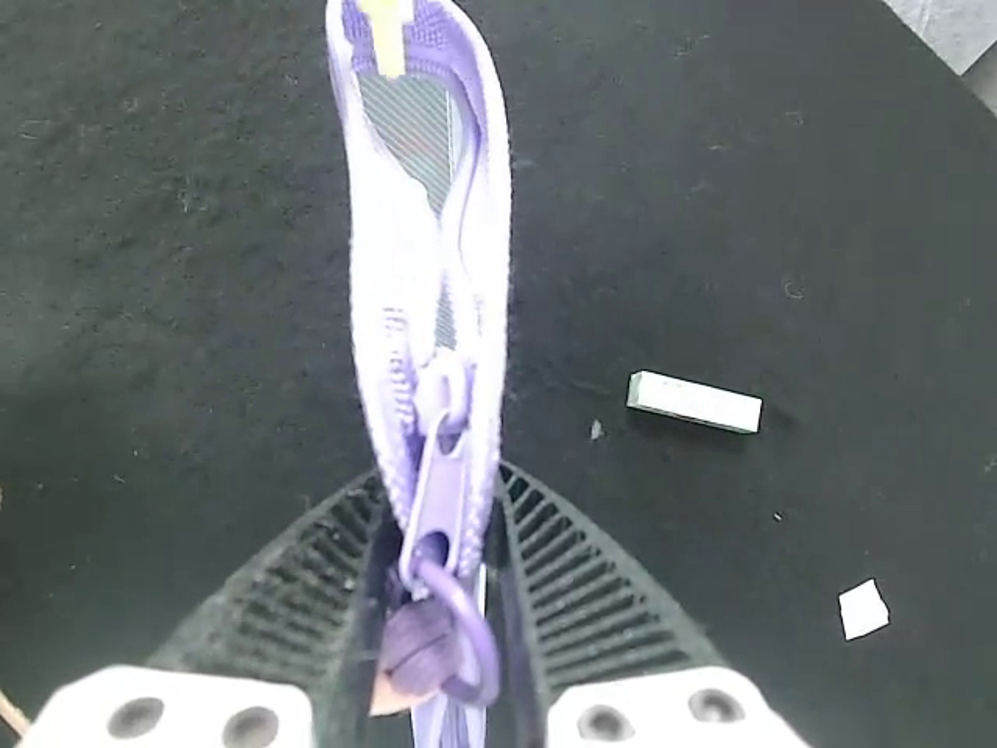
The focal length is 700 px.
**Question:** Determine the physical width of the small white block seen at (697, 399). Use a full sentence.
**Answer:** In reality, the small white block seen at (697, 399) is 1.9 centimetres wide.

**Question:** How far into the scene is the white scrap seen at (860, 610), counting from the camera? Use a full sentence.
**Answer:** The z-distance from the camera to the white scrap seen at (860, 610) is 33.2 centimetres.

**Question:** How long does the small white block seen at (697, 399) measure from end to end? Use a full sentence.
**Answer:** From one end to the other, the small white block seen at (697, 399) is roughly 6.3 centimetres.

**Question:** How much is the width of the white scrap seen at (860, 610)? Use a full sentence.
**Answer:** The white scrap seen at (860, 610) has a width of 2.4 centimetres.

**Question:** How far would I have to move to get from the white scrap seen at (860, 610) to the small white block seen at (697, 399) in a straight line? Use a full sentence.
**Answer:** From the white scrap seen at (860, 610) to the small white block seen at (697, 399) it is 12.7 centimetres.

